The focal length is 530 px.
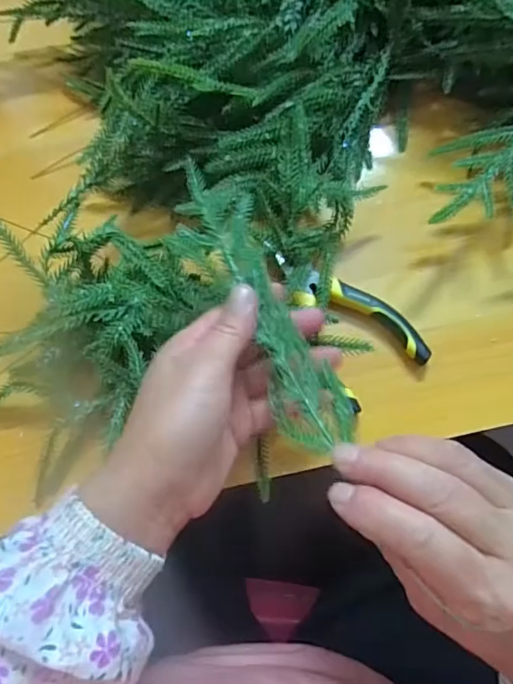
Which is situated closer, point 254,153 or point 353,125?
point 254,153

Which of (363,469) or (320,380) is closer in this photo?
(363,469)

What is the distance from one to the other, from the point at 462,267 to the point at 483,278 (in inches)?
0.68

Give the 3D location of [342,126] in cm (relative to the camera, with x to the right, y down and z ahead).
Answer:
(6.6, -16.5, 40.3)

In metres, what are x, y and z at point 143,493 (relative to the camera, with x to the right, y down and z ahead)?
(-0.050, 0.067, 0.231)

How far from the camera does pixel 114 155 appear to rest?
36.5 centimetres

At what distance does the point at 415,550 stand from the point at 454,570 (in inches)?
0.64

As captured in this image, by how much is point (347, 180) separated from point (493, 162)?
104mm

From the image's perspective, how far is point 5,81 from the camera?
0.461 meters

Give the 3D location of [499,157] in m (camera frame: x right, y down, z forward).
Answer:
(0.173, -0.131, 0.375)

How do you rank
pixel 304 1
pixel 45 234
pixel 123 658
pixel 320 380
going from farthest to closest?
pixel 304 1
pixel 45 234
pixel 320 380
pixel 123 658

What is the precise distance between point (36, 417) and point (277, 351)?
0.190m

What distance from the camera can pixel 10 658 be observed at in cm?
22.1

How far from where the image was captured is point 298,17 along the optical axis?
383 millimetres

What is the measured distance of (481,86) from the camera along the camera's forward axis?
417 mm

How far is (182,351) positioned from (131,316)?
0.310 feet

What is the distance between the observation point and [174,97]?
1.257 feet

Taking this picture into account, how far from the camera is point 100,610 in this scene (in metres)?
0.227

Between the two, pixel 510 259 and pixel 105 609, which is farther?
pixel 510 259

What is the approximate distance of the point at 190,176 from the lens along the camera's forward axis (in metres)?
0.354

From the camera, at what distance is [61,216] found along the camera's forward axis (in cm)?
35.1

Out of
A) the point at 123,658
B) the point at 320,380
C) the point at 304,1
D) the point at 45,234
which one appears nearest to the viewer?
the point at 123,658
